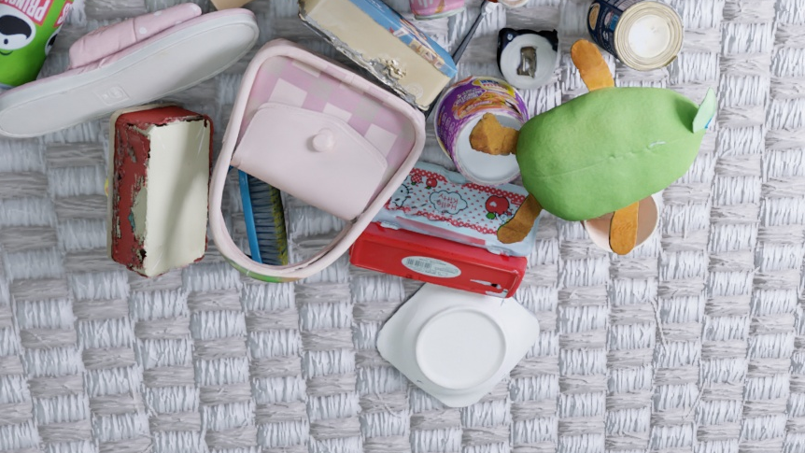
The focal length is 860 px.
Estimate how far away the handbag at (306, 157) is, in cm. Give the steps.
Opposite edges: (354, 72), (251, 277)
Actual span ≈ 23.5 cm
Span in pixels = √((354 - 251)² + (277 - 72)²) = 229 px
Distance from the camera = focal length × actual span / span in pixels = 860 × 23.5 / 229 = 88.3 cm
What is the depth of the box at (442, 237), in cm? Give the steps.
Opposite edges: (361, 234), (523, 275)
Actual span ≈ 19.1 cm
Span in pixels = √((523 - 361)² + (275 - 234)²) = 167 px
Distance from the camera = focal length × actual span / span in pixels = 860 × 19.1 / 167 = 98.4 cm
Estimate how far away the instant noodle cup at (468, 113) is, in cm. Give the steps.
Opposite edges: (480, 76), (480, 184)
Actual span ≈ 11.6 cm
Span in pixels = 184 - 76 = 108 px
Distance from the camera = focal length × actual span / span in pixels = 860 × 11.6 / 108 = 92.4 cm
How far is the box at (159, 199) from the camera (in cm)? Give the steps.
Opposite edges: (166, 102), (153, 277)
Actual span ≈ 18.1 cm
Span in pixels = √((166 - 153)² + (277 - 102)²) = 175 px
Distance from the camera = focal length × actual span / span in pixels = 860 × 18.1 / 175 = 88.9 cm
